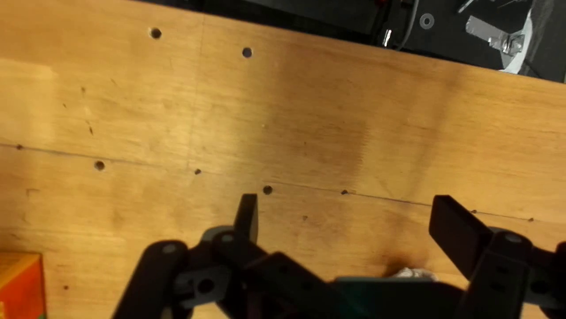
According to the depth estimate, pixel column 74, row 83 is 29.3cm from the camera.
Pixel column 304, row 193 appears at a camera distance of 33.2cm.
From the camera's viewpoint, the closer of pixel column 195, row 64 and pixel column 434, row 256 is pixel column 195, row 64.
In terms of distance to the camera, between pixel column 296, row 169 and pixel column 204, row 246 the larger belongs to pixel column 296, row 169.
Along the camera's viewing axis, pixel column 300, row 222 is 33.9cm out.
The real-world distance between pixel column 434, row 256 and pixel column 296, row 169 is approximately 18.5cm.
